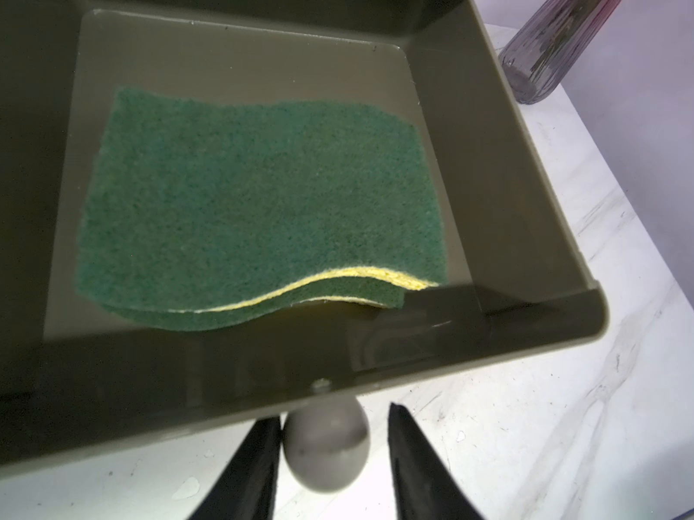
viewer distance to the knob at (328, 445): 82 millimetres
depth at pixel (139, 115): 93 millimetres
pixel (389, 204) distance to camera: 105 millimetres
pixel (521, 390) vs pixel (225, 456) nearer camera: Pixel (225, 456)
